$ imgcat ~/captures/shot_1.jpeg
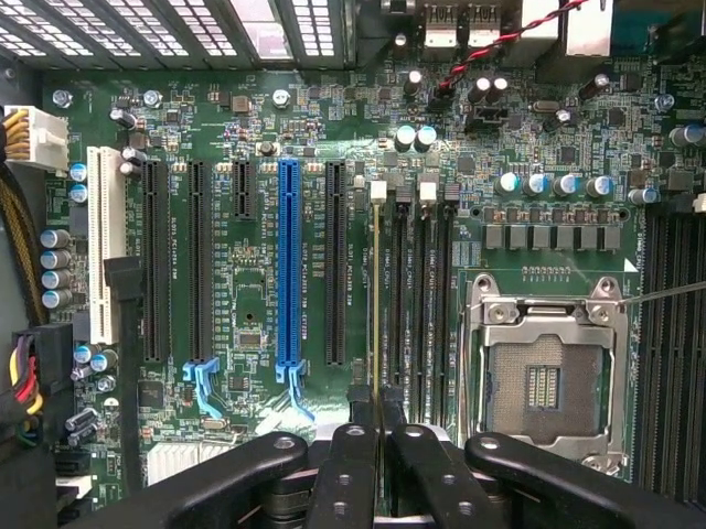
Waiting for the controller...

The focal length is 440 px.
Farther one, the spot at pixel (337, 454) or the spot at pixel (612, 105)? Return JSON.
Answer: {"answer": "spot at pixel (612, 105)"}
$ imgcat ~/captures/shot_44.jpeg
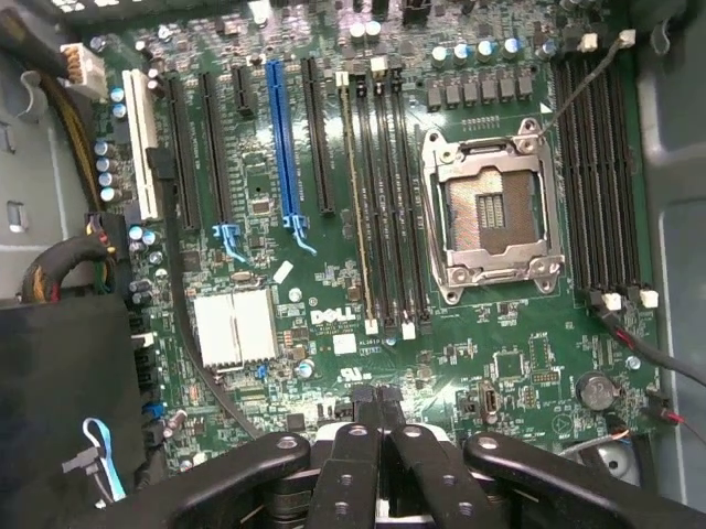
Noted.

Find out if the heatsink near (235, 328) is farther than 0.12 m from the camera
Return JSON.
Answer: {"answer": true}
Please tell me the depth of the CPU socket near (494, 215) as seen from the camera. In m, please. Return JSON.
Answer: {"answer_m": 0.257}
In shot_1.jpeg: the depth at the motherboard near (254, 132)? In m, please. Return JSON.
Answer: {"answer_m": 0.198}
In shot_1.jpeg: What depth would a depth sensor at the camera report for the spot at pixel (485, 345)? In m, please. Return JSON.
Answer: {"answer_m": 0.194}
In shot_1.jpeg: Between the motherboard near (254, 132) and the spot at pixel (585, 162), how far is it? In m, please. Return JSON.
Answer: {"answer_m": 0.151}
